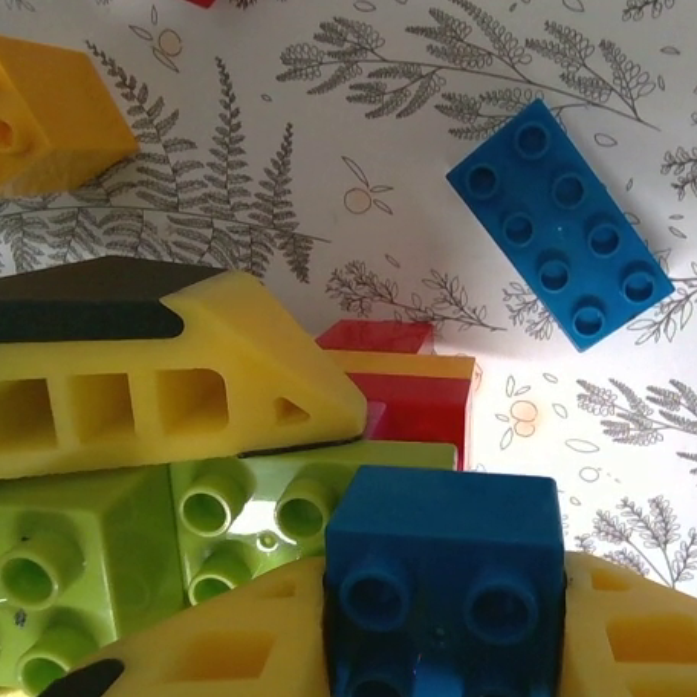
Is the red brick at (x=398, y=384) a place that the blue square brick at (x=444, y=567) reaches by moving closer to the camera or farther from the camera? Answer: farther
With the blue oblong brick at (x=558, y=223) as reference, answer right or left: where is the blue square brick at (x=444, y=567) in the image? Answer: left
To place the orange brick at (x=23, y=109) at the horizontal centre of the image, should we move it left or right? Answer: right
is the red brick at (x=398, y=384) down or up from the blue square brick at (x=444, y=567) in the frame Answer: up
Does moving the blue square brick at (x=444, y=567) to where the orange brick at (x=23, y=109) is mean moving it farther from the camera or closer to the camera? Answer: farther
Does the blue square brick at (x=444, y=567) lie closer to the camera than the blue oblong brick at (x=558, y=223), or farther from it? Answer: closer
